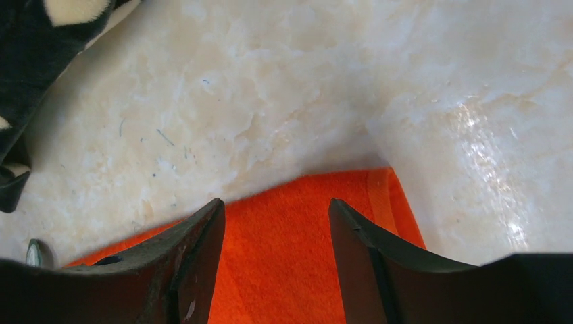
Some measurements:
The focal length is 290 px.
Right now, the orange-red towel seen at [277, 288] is 11.8 cm from the gripper tips.
